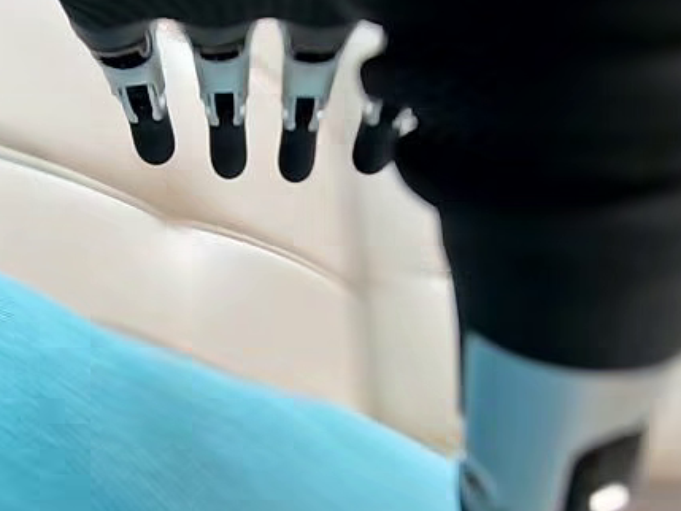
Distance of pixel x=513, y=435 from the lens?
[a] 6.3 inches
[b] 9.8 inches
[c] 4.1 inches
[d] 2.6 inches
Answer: d
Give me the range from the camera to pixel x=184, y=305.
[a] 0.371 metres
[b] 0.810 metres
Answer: a
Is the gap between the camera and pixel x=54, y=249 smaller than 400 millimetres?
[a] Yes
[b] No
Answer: a
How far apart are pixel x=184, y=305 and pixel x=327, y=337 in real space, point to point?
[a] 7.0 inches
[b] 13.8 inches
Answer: a
